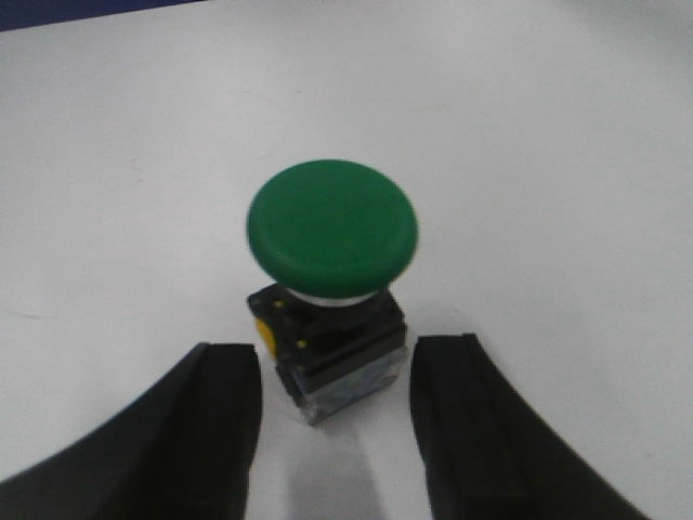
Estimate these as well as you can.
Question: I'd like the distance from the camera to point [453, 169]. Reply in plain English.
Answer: From where the picture was taken, point [453, 169] is about 23 cm away.

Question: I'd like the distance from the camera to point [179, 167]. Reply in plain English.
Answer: From where the picture was taken, point [179, 167] is about 24 cm away.

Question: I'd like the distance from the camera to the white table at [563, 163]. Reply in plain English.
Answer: From where the picture was taken, the white table at [563, 163] is about 24 cm away.

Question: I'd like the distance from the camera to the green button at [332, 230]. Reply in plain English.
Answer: From where the picture was taken, the green button at [332, 230] is about 11 cm away.

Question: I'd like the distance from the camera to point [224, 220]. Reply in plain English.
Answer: From where the picture was taken, point [224, 220] is about 22 cm away.

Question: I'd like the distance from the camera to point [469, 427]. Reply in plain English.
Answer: From where the picture was taken, point [469, 427] is about 8 cm away.

